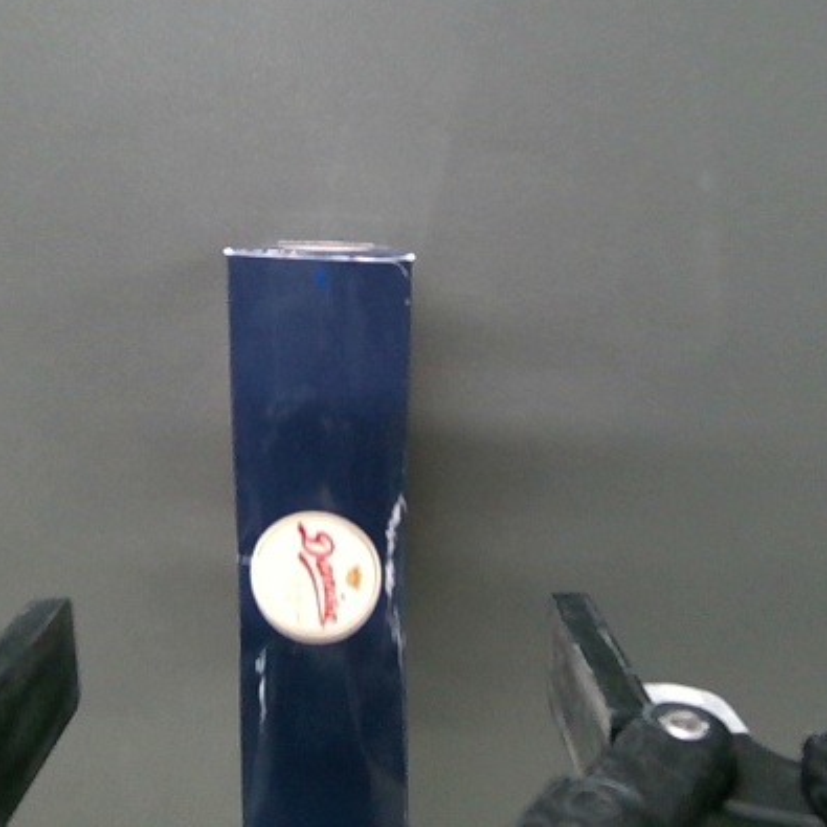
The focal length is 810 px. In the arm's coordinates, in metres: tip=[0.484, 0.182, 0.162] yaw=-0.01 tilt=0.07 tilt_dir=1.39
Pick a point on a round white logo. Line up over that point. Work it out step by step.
Round white logo: at (319, 545)
Where the gripper would land: (312, 533)
Error right in the image ~ 0.001 m
Error up in the image ~ -0.003 m
Image right, in the arm's axes = (cos(yaw), sin(yaw)) = (cos(-0.01), sin(-0.01)) = (1.000, -0.010)
Image up, in the arm's axes = (-sin(yaw), cos(yaw)) = (0.010, 1.000)
Move = error right * image right + error up * image up = 0.001 * (1.000, -0.010) + (-0.003) * (0.010, 1.000) = (0.001, -0.003) m
New position = tip + move = (0.484, 0.182) + (0.001, -0.003) = (0.485, 0.179) m
Length of the move = sqrt(0.001**2 + (-0.003)**2) = 0.003 m
Lined up before the move (within 0.02 m)? 0.003 < 0.02, so yes
